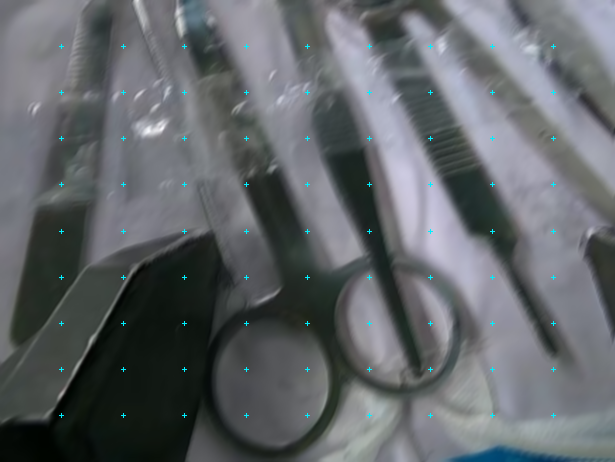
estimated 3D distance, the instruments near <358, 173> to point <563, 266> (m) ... 0.043
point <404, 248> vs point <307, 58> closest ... point <404, 248>
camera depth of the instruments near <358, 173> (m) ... 0.112
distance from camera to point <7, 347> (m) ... 0.100
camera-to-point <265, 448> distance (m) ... 0.095
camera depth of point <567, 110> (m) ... 0.111
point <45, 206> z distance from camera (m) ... 0.116
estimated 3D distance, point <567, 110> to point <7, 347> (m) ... 0.116
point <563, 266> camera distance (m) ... 0.096
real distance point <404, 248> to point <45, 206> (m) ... 0.073
